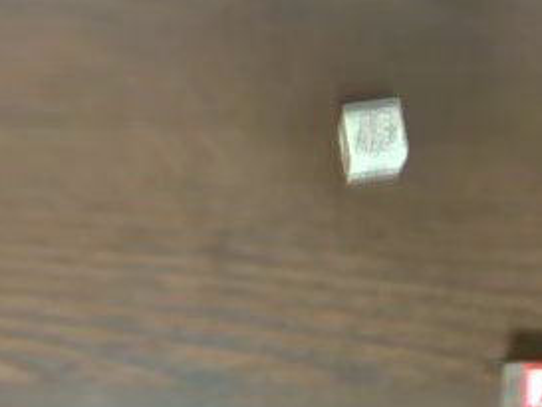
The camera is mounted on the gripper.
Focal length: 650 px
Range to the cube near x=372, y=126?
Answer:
33.4 cm
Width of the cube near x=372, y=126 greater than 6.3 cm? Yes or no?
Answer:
No
